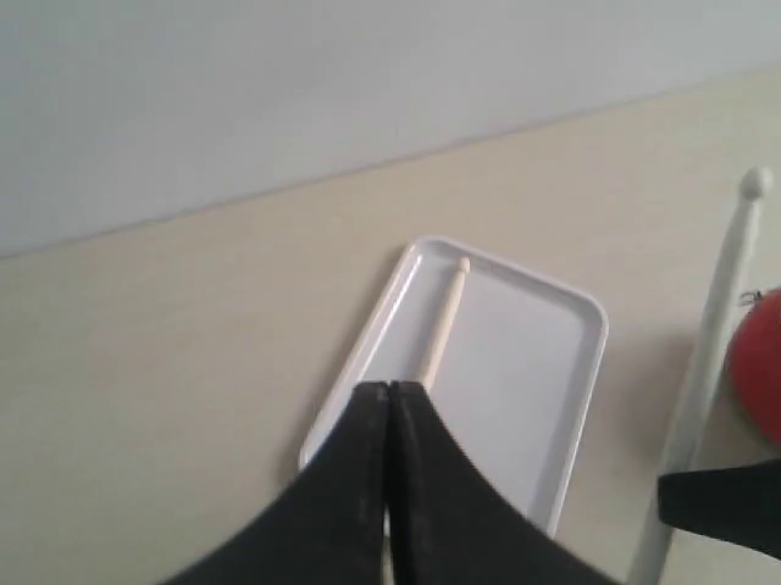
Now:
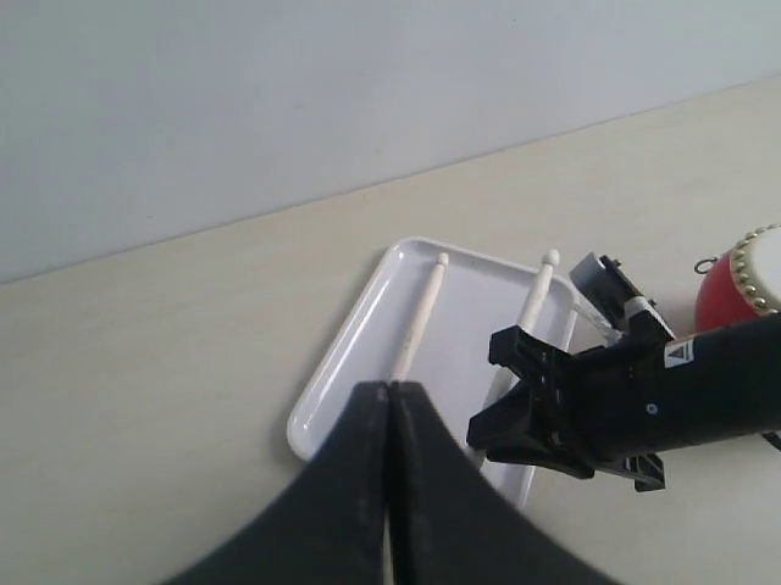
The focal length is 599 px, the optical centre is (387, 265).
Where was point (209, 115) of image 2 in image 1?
[212, 97]
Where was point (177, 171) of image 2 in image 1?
[173, 155]
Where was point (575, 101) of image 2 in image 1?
[615, 84]
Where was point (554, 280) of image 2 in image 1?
[582, 299]
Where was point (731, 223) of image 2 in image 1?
[771, 239]
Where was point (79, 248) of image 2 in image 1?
[61, 233]
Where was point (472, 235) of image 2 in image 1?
[496, 238]
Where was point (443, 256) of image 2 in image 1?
[465, 261]
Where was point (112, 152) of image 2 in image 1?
[99, 137]
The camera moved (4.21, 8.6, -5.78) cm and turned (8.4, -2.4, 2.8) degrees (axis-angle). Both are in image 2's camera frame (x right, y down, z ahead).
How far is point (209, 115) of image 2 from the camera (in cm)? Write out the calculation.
Match in image 1: (212, 97)
Lens distortion: small
With the camera's turn undone = (212, 97) rotated by (-8.4, 2.4, -2.8) degrees = (238, 198)
Shift in y = 198 - 115 = 83 px
Pixels from centre = 198 - 265 = -67 px
Depth = (focal length * move down - pixels from centre * move ahead) / shift = (599 * 8.6 - (-67) * (-5.78)) / 83 = (5151.4 - 387.26) / 83 = 4764.14 / 83 = 57.4 cm
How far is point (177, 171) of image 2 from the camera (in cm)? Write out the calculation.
Match in image 1: (173, 155)
Lens distortion: small
With the camera's turn undone = (173, 155) rotated by (-8.4, 2.4, -2.8) degrees = (201, 255)
Shift in y = 255 - 171 = 84 px
Pixels from centre = 255 - 265 = -10 px
Depth = (focal length * move down - pixels from centre * move ahead) / shift = (599 * 8.6 - (-10) * (-5.78)) / 84 = (5151.4 - 57.8) / 84 = 5093.6 / 84 = 60.6 cm
